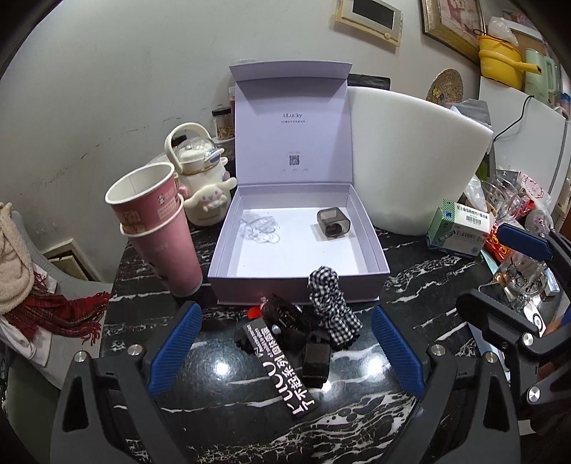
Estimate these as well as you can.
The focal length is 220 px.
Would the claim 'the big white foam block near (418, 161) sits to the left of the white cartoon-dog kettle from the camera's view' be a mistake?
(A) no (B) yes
B
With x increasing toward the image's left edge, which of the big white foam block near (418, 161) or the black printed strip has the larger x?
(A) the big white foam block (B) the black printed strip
B
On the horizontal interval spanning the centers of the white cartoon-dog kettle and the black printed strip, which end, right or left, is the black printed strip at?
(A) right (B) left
A
